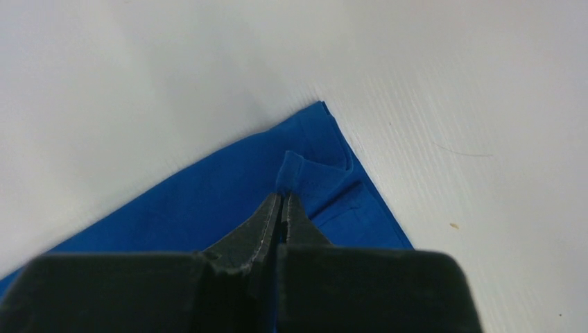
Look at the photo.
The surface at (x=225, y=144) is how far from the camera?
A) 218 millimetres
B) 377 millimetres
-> A
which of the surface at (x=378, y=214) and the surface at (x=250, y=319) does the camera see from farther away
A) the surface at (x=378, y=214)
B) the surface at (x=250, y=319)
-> A
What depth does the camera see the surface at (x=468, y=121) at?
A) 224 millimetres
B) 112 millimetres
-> A
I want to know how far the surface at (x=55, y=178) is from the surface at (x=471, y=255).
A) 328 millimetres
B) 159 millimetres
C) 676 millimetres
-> A
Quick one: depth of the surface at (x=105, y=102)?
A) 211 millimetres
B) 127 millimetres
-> A
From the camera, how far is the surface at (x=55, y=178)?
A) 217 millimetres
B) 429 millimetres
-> A
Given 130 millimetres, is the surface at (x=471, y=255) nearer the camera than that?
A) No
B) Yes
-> A
